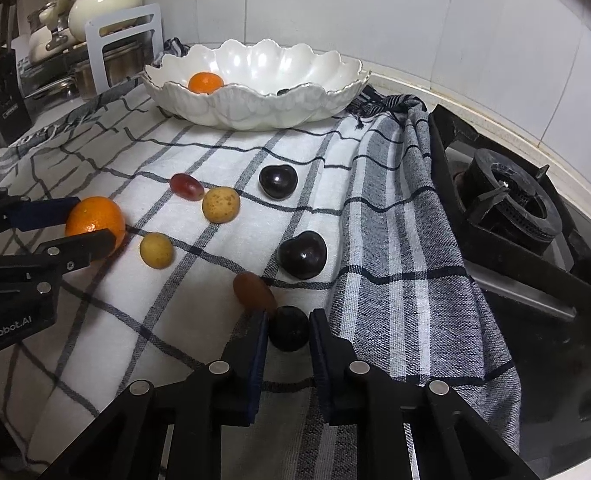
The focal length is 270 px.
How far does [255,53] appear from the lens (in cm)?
35.9

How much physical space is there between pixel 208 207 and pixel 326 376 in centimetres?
13.5

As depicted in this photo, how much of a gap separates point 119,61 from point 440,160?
528 mm

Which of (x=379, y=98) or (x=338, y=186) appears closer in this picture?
(x=338, y=186)

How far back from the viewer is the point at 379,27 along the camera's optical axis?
1.010 ft

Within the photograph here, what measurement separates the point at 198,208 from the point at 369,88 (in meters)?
0.33

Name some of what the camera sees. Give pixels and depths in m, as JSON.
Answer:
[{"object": "slippery dark cherry", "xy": [289, 328], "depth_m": 0.115}]

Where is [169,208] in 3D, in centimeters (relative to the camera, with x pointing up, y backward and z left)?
(2.4, -18.6, 9.6)

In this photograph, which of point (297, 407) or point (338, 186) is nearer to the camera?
point (297, 407)

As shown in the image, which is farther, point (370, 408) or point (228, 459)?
point (228, 459)

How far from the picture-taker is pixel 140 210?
0.18 metres

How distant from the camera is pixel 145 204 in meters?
0.19

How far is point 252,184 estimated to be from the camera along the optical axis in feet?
0.69

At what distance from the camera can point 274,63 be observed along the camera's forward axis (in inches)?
14.37

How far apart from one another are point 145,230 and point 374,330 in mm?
165

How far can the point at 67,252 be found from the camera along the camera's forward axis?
98 mm

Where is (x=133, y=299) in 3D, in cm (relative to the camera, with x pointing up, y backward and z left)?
(-3.6, -13.7, 9.8)

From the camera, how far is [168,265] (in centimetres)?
15.3
